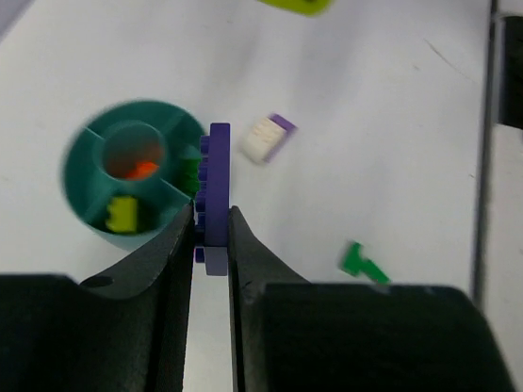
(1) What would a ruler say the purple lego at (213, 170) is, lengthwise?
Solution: 0.068 m
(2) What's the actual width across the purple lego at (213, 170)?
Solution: 0.013 m
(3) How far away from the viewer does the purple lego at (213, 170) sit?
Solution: 0.160 m
